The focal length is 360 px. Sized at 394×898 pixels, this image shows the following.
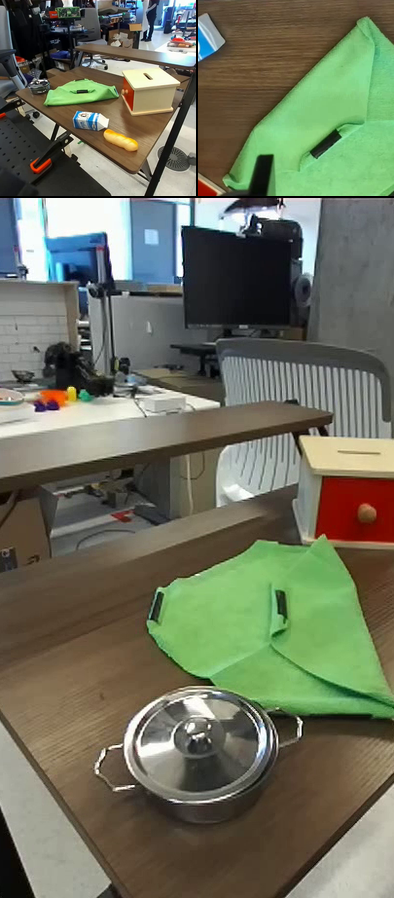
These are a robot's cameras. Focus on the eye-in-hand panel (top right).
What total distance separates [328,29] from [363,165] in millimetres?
200

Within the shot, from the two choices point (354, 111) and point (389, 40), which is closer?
point (389, 40)

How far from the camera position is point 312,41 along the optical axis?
43.2 centimetres

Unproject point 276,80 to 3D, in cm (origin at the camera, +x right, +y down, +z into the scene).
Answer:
(-2.4, -2.2, 45.6)

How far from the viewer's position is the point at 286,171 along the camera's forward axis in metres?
0.512

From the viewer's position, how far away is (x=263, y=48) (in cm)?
44.1

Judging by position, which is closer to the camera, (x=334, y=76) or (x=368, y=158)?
(x=334, y=76)

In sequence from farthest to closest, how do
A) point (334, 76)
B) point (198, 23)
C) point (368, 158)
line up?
point (368, 158) > point (334, 76) > point (198, 23)

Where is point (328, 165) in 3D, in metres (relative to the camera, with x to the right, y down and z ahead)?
(0.047, 0.098, 0.505)

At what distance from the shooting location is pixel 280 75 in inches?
17.83

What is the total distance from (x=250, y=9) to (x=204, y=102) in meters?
0.138

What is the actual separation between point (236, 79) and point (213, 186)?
0.566ft

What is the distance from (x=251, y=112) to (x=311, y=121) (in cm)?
8.1

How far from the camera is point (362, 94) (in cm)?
45.2

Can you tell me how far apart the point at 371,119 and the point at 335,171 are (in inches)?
3.92

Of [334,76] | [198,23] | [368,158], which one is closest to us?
[198,23]

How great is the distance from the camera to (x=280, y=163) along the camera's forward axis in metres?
0.502

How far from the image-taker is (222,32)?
438mm

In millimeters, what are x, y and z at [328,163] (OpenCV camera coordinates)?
(47, 94, 503)

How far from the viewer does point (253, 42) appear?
0.439m

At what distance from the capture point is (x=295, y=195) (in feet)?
1.742

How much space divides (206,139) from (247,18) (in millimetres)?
179

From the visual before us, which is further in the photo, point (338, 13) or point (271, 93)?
point (271, 93)
